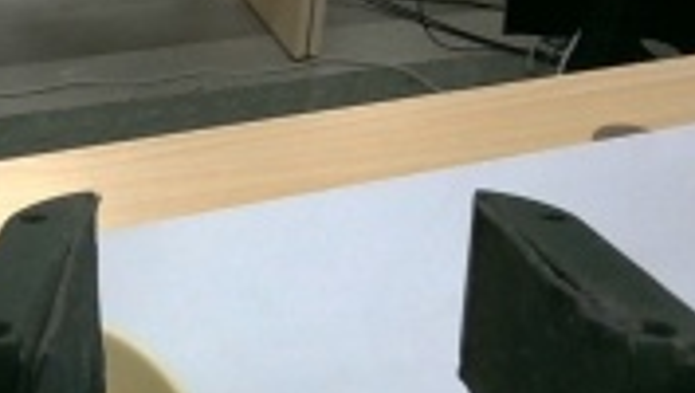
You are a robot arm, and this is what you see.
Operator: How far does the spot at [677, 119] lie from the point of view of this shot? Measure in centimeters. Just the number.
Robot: 56.3
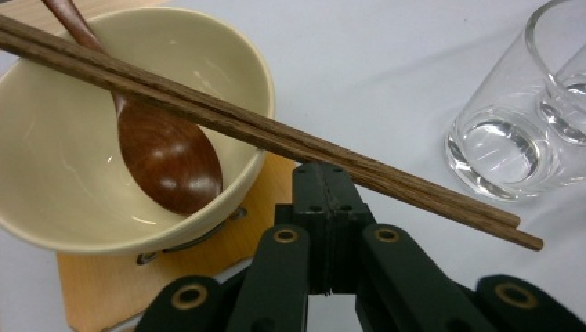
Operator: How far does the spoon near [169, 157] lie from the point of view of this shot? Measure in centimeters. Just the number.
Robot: 15.0
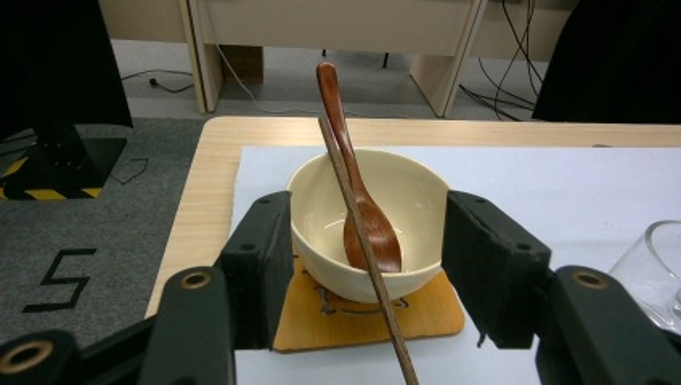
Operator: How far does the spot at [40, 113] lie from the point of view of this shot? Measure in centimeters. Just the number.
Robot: 111.3
